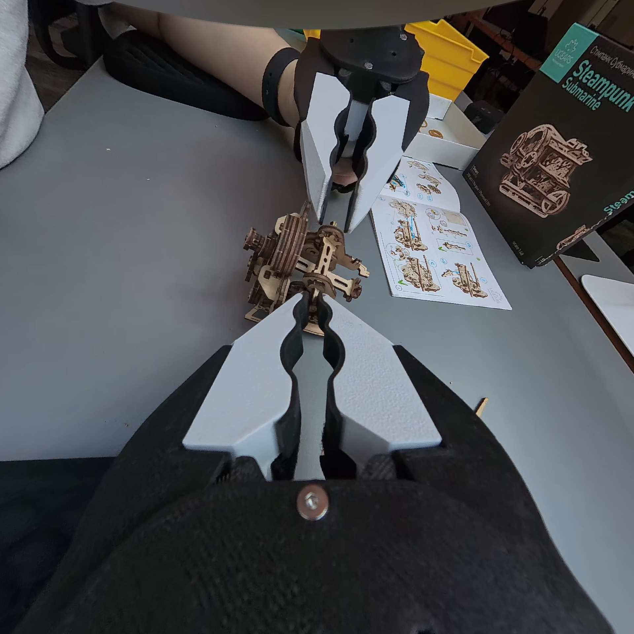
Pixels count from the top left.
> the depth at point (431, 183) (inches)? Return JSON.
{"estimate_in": 14.1}
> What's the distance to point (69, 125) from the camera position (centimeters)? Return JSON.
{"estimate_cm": 23.4}
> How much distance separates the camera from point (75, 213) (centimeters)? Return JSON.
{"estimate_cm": 19.1}
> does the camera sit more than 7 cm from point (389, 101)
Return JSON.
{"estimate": true}
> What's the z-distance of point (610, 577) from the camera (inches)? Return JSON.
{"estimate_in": 6.5}
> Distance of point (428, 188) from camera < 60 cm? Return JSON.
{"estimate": true}
